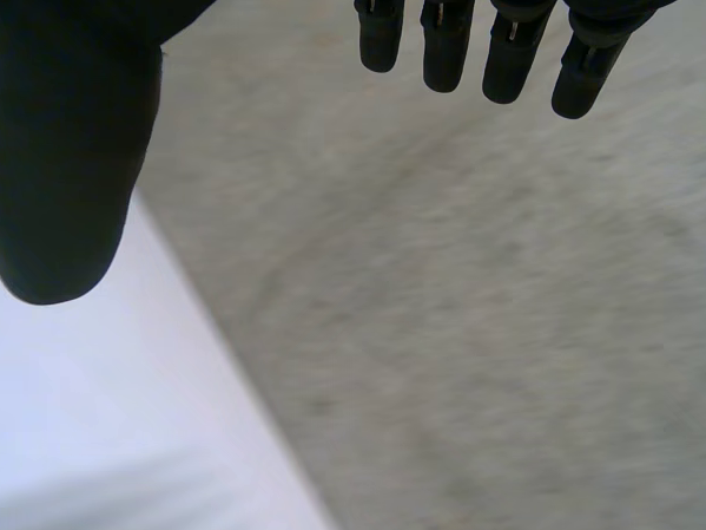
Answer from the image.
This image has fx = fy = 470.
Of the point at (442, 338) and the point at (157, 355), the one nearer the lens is the point at (157, 355).
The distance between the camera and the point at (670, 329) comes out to 54.4 cm.
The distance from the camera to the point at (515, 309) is 59.3 cm.
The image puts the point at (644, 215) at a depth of 57.9 cm.
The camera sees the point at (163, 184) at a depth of 77.4 cm.
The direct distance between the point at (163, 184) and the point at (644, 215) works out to 71.6 cm.
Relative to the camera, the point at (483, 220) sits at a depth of 62.9 cm.
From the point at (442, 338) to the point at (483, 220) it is 16.9 cm.
